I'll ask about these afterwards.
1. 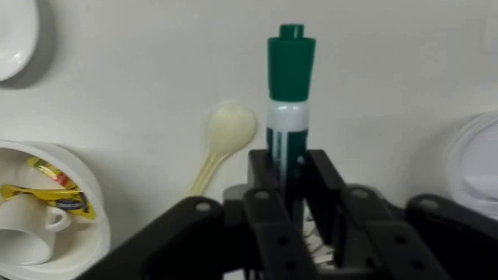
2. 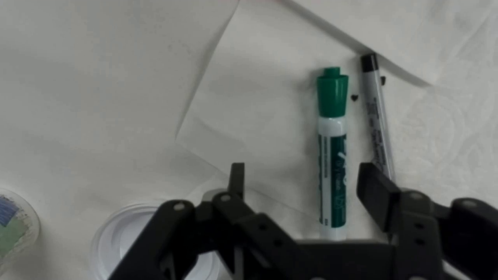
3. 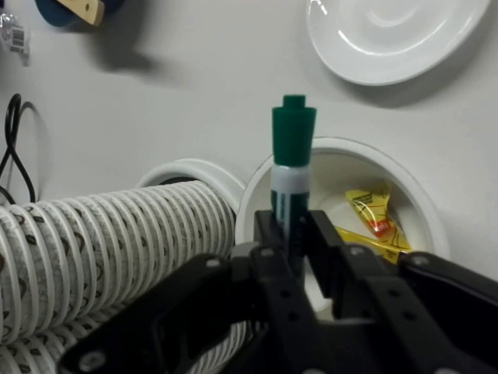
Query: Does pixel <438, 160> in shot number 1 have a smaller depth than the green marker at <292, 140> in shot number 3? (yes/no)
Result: no
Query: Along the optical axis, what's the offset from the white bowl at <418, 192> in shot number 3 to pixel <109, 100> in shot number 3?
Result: ~288 mm
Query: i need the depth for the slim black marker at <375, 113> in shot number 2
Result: ~176 mm
